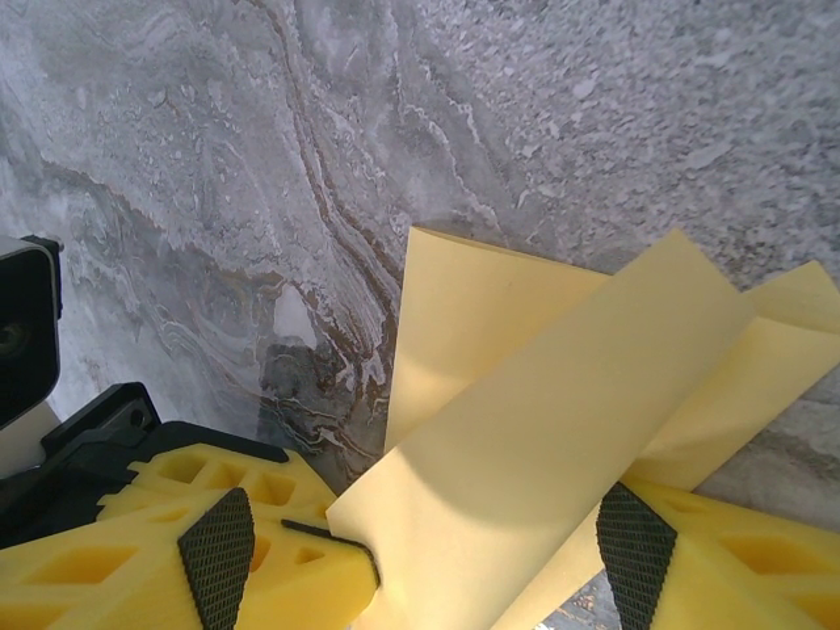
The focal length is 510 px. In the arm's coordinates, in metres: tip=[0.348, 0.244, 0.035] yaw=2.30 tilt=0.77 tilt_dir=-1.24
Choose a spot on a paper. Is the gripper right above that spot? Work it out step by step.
Paper: pixel (566, 407)
Where the gripper would land: (449, 496)
Gap right in the image ≈ 0.021 m
Gap up in the image ≈ 0.020 m
Image right, in the arm's axes = (cos(yaw), sin(yaw)) = (cos(2.30), sin(2.30)) = (-0.666, 0.746)
Image up, in the arm's axes = (-sin(yaw), cos(yaw)) = (-0.746, -0.666)
Move = gap right · image right + gap up · image up = 0.021 · (-0.666, 0.746) + 0.020 · (-0.746, -0.666) = (-0.029, 0.002) m
Target = tip + move = (0.348, 0.244) + (-0.029, 0.002) = (0.319, 0.246) m
Distance to move = √((-0.029)² + 0.002²) = 0.029 m
Lined up (within 0.02 m)? 0.029 ≥ 0.02, so no
